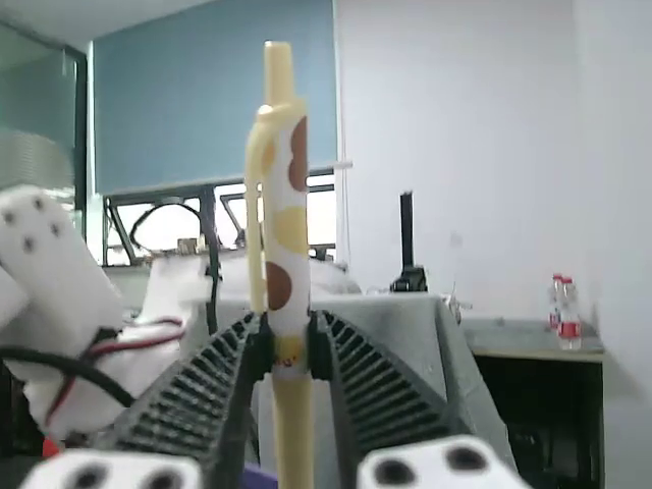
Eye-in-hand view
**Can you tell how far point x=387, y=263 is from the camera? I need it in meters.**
2.1m

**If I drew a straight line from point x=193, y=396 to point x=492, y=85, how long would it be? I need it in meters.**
2.1m

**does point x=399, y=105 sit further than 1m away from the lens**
Yep

